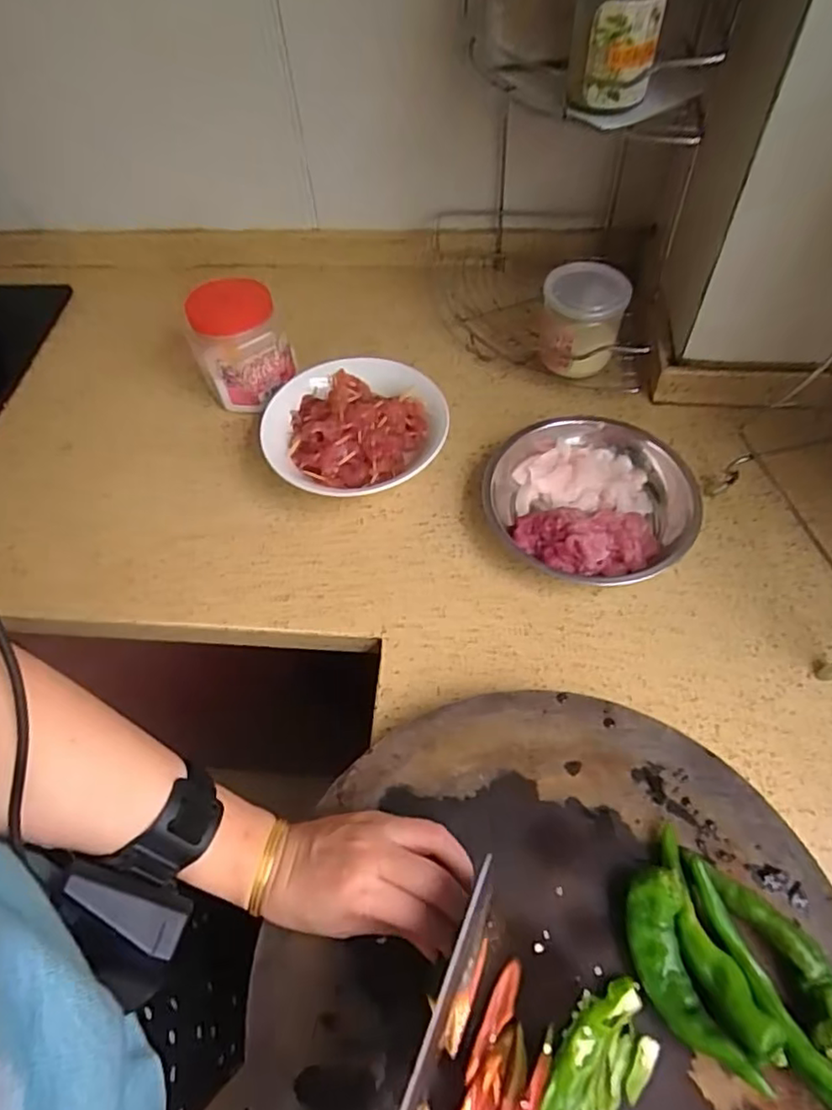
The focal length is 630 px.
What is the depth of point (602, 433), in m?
0.584
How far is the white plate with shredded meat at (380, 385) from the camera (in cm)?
65.2
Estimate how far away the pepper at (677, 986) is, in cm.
36.9
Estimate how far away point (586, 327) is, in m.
0.655
